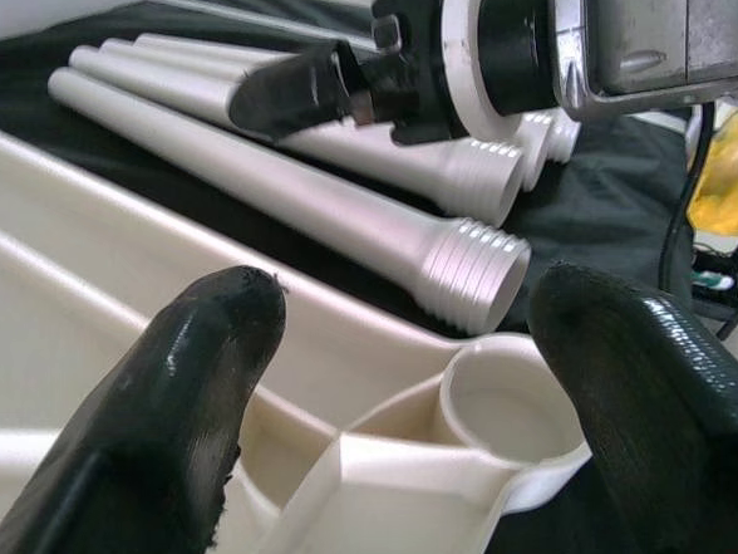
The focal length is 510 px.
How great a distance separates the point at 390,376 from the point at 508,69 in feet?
0.425

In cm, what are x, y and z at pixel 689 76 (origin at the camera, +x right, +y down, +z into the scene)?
(9.1, -5.7, 14.1)

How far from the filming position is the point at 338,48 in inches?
7.31

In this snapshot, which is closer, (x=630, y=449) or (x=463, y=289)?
(x=630, y=449)

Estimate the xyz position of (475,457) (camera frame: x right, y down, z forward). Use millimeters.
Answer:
(38, 65, 182)

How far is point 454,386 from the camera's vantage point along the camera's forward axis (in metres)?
0.212

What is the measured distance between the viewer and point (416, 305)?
27.8 centimetres

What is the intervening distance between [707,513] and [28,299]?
0.292 meters

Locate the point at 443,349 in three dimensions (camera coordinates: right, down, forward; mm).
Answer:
(33, 32, 225)

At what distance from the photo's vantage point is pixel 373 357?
0.739 ft

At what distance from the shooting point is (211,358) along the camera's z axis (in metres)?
0.068

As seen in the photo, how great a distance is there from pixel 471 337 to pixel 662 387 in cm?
18.7

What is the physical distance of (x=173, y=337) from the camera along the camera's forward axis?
6.7 centimetres

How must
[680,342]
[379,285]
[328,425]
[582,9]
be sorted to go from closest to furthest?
1. [680,342]
2. [582,9]
3. [328,425]
4. [379,285]

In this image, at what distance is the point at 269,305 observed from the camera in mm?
92

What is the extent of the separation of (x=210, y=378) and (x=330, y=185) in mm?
247

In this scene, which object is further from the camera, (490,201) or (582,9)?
(490,201)

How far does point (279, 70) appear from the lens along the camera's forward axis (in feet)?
0.667

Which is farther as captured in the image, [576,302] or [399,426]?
[399,426]

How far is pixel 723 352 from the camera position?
0.218ft

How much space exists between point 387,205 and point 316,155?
4.51 inches

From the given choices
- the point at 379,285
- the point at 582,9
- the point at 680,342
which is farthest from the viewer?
the point at 379,285

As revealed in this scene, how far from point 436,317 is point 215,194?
7.43 inches
